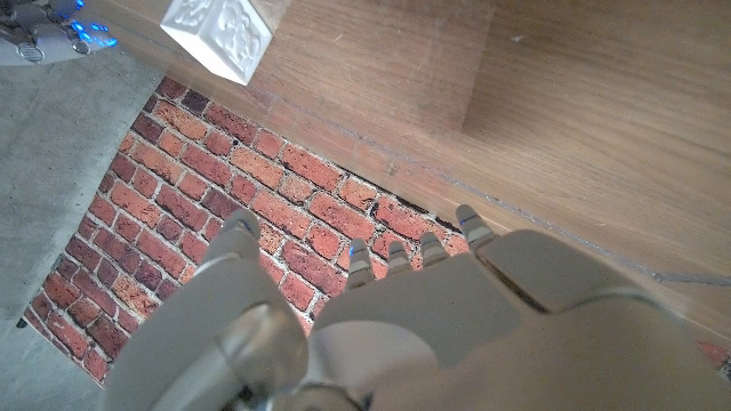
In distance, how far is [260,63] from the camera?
31.4 centimetres

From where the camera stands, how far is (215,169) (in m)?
0.73

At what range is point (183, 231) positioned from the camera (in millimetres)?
729

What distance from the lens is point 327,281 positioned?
62.6cm

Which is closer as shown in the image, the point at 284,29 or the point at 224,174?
the point at 284,29

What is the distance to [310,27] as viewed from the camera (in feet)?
0.66

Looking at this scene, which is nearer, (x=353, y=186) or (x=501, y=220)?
(x=501, y=220)

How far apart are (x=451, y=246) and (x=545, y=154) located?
0.41 metres

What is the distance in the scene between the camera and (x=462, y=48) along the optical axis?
14.6 centimetres

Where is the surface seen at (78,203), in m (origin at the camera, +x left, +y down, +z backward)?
(0.907, -0.027, -0.818)

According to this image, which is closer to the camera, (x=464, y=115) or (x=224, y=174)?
(x=464, y=115)

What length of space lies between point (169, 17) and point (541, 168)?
32.9 centimetres

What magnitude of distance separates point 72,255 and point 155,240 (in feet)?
1.03

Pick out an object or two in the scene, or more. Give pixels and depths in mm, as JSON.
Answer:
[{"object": "box", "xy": [223, 29], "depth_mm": 206}]

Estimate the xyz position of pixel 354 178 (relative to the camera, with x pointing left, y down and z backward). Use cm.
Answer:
(1.3, -8.0, -64.6)

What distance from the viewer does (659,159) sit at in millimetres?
145

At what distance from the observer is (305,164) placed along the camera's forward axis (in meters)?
0.68

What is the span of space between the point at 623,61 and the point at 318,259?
59.5 centimetres
